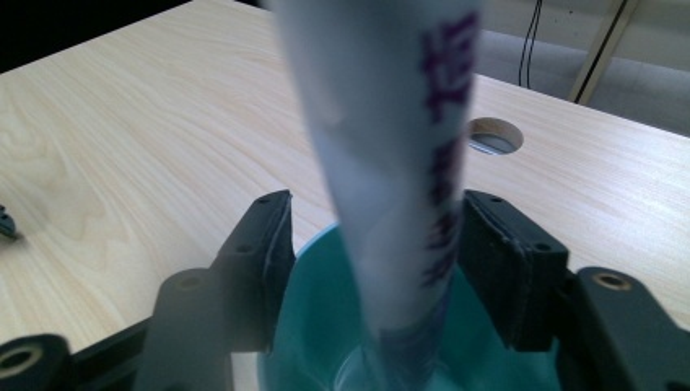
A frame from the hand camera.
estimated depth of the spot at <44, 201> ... 290 mm
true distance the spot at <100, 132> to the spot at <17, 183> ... 80 mm
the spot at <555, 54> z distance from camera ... 1287 mm
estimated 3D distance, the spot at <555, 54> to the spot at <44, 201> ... 1519 mm
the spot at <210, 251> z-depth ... 240 mm
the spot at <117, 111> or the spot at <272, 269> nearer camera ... the spot at <272, 269>
